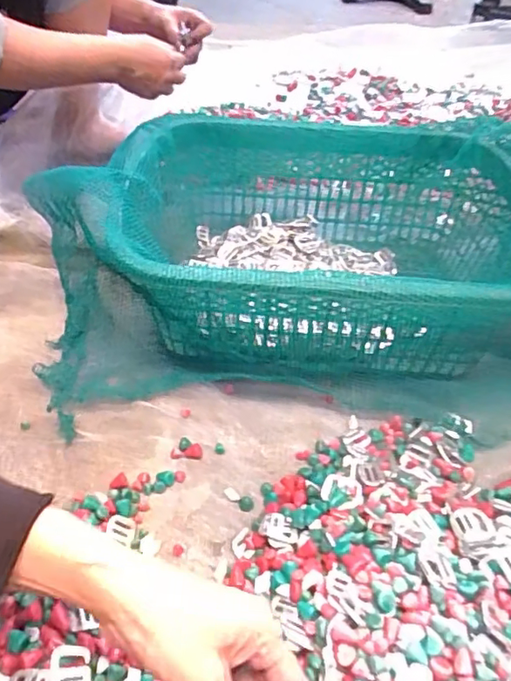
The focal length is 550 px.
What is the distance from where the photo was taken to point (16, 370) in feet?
1.976

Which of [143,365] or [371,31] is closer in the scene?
[143,365]

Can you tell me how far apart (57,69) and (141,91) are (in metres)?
0.131

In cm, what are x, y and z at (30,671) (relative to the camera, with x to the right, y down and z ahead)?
(-15.5, 22.8, 37.5)

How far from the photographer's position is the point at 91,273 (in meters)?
0.610

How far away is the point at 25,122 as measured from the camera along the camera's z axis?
880 millimetres

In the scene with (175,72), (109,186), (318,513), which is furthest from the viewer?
(175,72)

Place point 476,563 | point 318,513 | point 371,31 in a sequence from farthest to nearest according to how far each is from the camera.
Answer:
point 371,31, point 318,513, point 476,563

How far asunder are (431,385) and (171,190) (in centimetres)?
42.8

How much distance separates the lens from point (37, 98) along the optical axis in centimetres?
84.5

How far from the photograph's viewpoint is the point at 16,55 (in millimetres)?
671

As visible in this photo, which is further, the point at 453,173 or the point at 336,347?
the point at 453,173

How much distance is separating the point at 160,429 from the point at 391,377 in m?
0.270

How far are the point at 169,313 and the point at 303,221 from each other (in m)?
0.316

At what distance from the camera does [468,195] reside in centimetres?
79.5

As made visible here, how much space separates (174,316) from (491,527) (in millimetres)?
352

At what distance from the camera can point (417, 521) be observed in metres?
0.464

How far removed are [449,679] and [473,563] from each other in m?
0.101

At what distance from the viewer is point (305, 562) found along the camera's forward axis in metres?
0.451

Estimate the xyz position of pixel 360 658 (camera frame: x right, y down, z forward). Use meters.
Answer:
(0.071, 0.215, 0.375)

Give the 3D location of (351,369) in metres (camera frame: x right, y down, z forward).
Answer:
(0.111, 0.033, 0.645)

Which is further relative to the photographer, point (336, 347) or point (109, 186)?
point (336, 347)

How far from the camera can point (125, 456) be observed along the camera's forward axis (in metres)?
0.538
